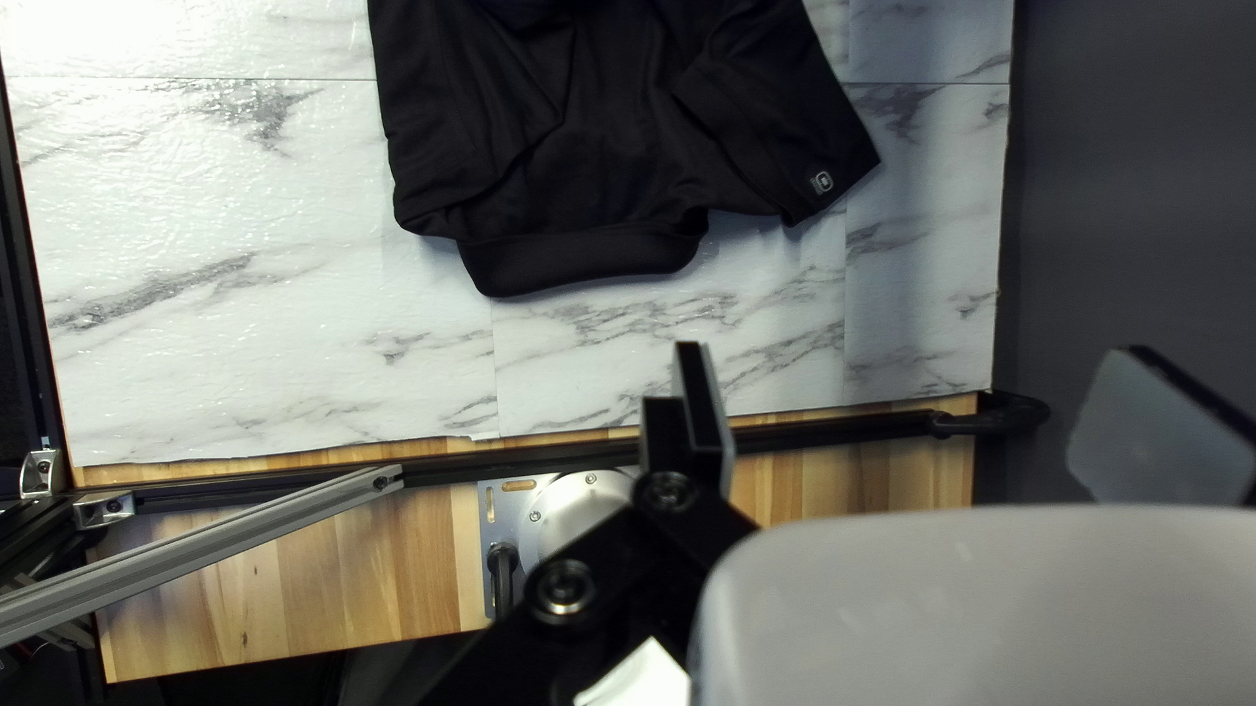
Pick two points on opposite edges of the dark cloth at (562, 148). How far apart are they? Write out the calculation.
True size ~ 38.4 cm
Endpoints: (388, 148), (873, 148)
Size in pixels = 873 - 388 = 485 px
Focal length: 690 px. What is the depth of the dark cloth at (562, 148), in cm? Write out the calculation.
Depth = focal length * true size / size in pixels = 690 * 38.4 / 485 = 54.6 cm
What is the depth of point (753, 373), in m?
0.60
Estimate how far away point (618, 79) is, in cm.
51.8
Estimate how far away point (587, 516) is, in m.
0.50
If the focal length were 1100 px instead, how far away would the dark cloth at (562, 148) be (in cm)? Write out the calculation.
Depth = focal length * true size / size in pixels = 1100 * 38.4 / 485 = 87.1 cm
